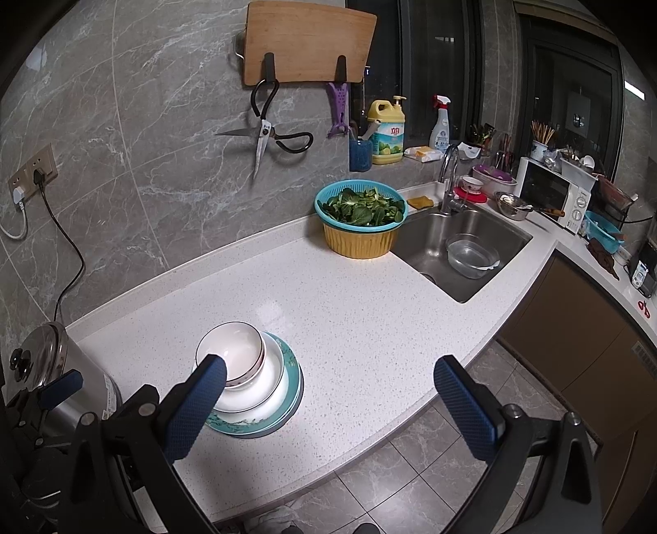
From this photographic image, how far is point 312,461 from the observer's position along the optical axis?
0.333 metres

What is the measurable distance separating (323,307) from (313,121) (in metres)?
0.486

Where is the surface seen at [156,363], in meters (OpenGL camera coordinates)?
(-0.385, -0.176, -0.444)

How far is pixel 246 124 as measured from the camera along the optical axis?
0.486m

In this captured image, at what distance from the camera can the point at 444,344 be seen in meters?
0.480

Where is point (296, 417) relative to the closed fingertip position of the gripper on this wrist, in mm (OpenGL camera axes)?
(-58, -191, -258)

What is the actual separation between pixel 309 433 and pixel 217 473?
18.1 cm

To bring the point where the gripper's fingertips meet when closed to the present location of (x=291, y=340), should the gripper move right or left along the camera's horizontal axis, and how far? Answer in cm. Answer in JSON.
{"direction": "left", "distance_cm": 7.8}

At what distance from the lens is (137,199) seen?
43.2cm

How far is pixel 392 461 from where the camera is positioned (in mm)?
994

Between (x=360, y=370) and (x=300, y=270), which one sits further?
(x=300, y=270)

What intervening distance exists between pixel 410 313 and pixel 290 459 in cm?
39.1

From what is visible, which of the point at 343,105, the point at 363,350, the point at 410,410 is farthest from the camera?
the point at 343,105

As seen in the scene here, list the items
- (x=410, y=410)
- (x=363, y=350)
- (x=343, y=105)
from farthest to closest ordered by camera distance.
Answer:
(x=343, y=105)
(x=363, y=350)
(x=410, y=410)

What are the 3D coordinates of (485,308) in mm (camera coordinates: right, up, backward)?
(393, -61, -547)

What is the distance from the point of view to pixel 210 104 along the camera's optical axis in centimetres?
40.7

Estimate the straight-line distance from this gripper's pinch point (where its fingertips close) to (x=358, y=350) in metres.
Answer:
0.369

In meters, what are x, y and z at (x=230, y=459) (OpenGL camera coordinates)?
(-0.167, -0.296, -0.326)

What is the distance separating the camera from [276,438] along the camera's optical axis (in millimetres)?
360

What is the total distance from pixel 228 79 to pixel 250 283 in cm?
51.1

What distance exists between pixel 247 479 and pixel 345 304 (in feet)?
1.362

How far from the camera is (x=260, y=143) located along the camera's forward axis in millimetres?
514

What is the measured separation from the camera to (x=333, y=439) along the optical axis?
1.183 ft

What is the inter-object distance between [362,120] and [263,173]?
0.371 meters

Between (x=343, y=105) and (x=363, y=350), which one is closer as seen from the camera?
(x=363, y=350)

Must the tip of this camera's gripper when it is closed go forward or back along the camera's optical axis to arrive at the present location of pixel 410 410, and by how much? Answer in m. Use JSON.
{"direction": "forward", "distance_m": 0.262}

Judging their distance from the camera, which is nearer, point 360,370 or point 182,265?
point 360,370
